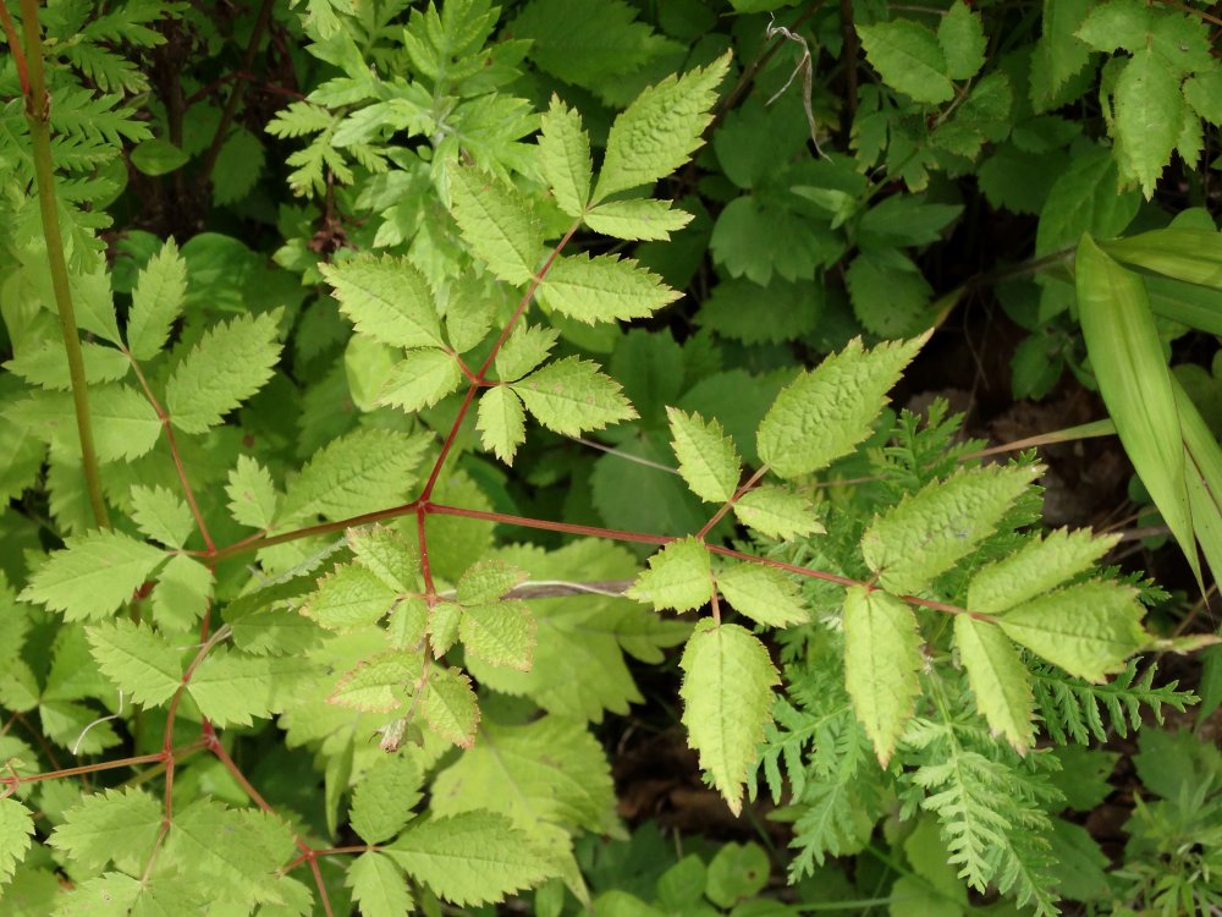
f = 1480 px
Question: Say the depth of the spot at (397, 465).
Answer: Approx. 47.5 cm

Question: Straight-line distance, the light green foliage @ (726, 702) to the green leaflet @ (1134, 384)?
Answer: Approx. 20.4 cm

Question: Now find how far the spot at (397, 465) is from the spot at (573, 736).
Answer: Approx. 15.2 cm

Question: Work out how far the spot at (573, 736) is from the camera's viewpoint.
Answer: Approx. 57.1 cm

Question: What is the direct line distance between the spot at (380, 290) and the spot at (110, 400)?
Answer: Approx. 12.8 cm

